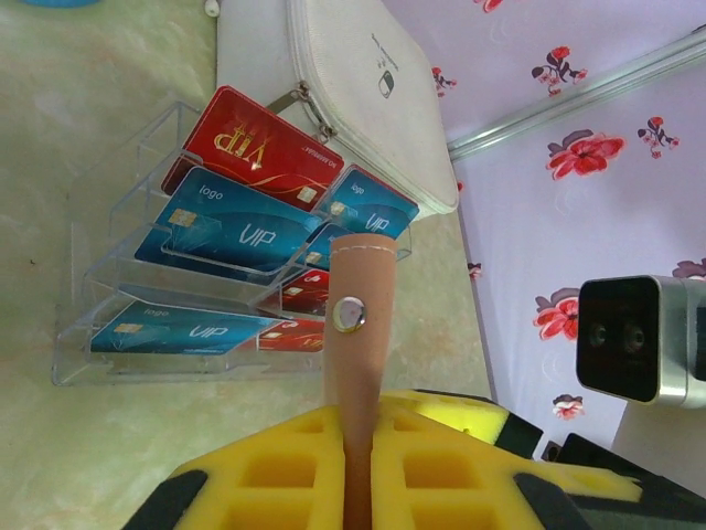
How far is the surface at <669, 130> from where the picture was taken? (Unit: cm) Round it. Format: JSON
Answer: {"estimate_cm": 66}
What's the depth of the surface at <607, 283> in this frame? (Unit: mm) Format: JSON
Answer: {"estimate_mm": 157}
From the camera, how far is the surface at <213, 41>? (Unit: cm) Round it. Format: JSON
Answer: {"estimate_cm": 36}
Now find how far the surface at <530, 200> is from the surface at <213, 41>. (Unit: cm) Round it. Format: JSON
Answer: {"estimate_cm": 60}
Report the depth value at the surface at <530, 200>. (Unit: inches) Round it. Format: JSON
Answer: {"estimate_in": 30}
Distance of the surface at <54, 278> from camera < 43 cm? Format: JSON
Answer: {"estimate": true}
